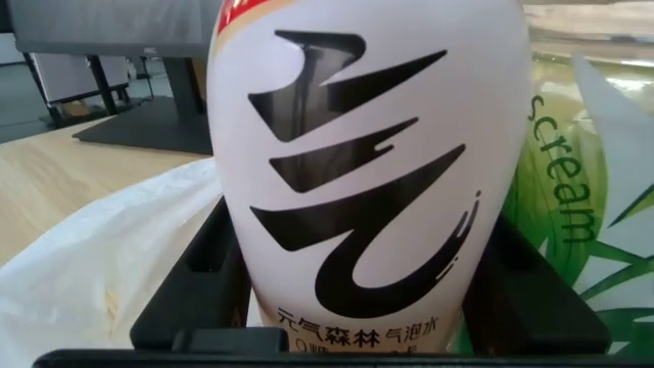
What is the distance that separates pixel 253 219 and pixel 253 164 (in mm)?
13

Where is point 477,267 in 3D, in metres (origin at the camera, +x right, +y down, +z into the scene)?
(0.039, 0.021, 0.086)

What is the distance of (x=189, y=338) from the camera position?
0.204 feet

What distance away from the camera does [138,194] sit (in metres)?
0.16

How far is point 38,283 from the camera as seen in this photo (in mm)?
124

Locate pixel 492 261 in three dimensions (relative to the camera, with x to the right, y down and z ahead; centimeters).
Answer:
(4.1, 1.8, 8.2)

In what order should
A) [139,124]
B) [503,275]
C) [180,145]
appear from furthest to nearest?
[139,124] → [180,145] → [503,275]

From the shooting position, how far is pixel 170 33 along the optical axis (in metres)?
0.41

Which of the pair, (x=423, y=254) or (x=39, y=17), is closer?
(x=423, y=254)

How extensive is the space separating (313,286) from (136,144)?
16.88 inches

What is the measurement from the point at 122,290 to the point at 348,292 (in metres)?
0.12

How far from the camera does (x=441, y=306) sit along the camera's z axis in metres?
0.08

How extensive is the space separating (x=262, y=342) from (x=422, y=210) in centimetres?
3.8

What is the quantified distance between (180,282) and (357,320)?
41 mm

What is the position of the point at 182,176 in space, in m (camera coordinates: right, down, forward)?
(-0.071, -0.005, 0.166)

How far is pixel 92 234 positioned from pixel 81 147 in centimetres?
38.4

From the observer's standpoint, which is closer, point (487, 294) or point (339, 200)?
point (339, 200)

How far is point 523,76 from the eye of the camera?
0.06 metres

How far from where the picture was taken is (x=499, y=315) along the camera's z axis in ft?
0.25

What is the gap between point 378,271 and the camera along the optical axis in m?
0.07

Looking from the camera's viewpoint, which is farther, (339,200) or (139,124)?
(139,124)

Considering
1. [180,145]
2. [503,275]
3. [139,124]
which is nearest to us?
[503,275]

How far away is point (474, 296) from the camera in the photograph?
88 millimetres
